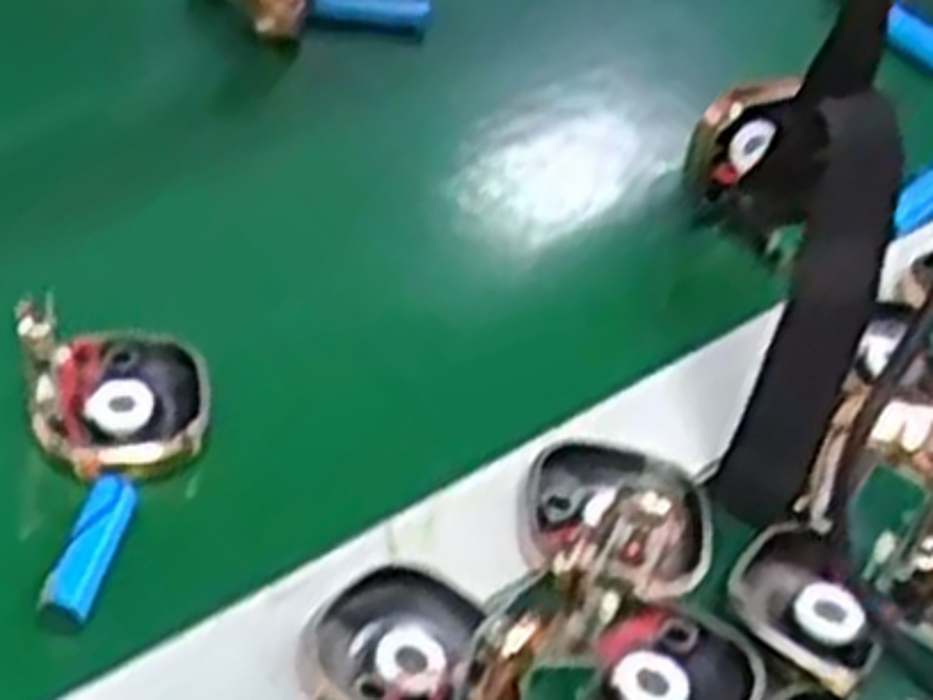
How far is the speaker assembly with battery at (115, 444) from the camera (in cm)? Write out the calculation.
Opposite edges: (47, 293), (75, 631)
True size ~ 10.0 cm
Size in the image = sqrt((75 - 47)**2 + (631 - 293)**2) = 339 px
Focal length ~ 1760 px
Depth = focal length * true size / size in the image = 1760 * 10.0 / 339 = 51.9 cm
